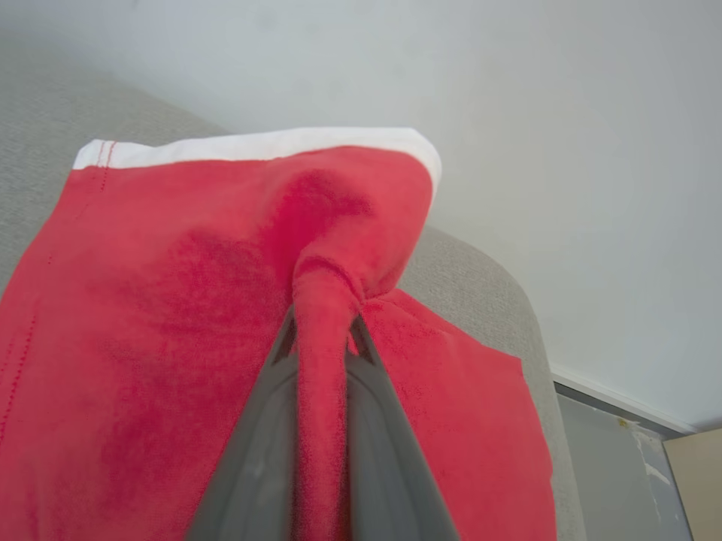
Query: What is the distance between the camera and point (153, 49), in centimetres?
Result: 38.7 centimetres.
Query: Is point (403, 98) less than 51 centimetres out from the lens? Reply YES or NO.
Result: YES.
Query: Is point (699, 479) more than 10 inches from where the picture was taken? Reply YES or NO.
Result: YES.
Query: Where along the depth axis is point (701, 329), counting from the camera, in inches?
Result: 22.8 inches.
